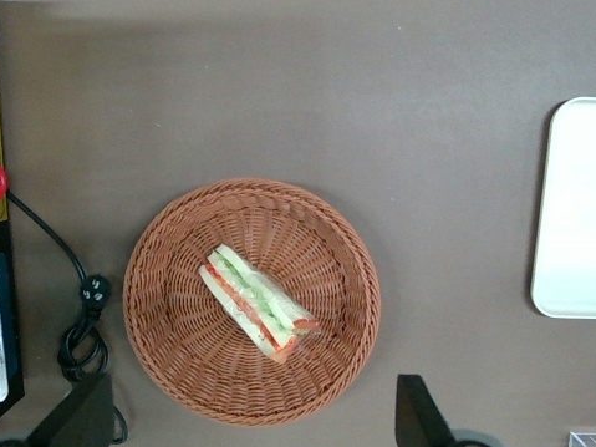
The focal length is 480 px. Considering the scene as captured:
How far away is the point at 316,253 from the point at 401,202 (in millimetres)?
119

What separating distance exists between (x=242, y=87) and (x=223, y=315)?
273 mm

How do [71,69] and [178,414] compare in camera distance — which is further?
[178,414]

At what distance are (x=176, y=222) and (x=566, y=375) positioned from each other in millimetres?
525

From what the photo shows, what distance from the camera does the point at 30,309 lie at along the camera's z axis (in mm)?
604

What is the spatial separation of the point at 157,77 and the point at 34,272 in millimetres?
286

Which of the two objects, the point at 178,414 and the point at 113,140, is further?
the point at 178,414

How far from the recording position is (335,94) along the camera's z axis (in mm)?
565

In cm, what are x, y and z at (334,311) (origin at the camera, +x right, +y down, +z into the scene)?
(4.4, 10.8, 59.0)

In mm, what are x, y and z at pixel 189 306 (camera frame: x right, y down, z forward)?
(-132, 102, 589)

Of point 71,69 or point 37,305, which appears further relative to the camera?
point 37,305

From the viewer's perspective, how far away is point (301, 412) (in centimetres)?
56.5

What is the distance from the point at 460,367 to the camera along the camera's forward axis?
0.61 m

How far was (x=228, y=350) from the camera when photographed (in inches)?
23.53

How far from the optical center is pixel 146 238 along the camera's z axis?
534mm

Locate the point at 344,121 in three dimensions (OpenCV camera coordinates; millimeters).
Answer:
(54, -120, 570)

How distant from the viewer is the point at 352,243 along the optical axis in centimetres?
53.2

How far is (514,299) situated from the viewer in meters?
0.60

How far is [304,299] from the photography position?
58.6cm

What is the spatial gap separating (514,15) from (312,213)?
324 millimetres

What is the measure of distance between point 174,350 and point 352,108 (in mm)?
361
